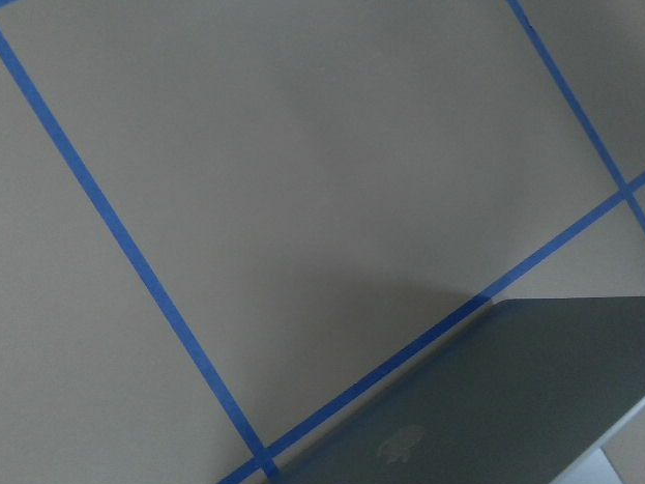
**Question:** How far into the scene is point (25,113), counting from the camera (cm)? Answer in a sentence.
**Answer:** Point (25,113) sits about 35.3 centimeters away.

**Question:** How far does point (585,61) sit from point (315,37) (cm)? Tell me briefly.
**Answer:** Roughly 26.1 centimeters in a straight line.

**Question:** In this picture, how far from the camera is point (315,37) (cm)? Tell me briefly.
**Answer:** Approximately 40.2 centimeters.

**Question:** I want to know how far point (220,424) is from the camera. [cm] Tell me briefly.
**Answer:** Looks like 35.6 centimeters.

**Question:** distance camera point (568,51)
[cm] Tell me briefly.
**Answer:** About 45.2 centimeters.

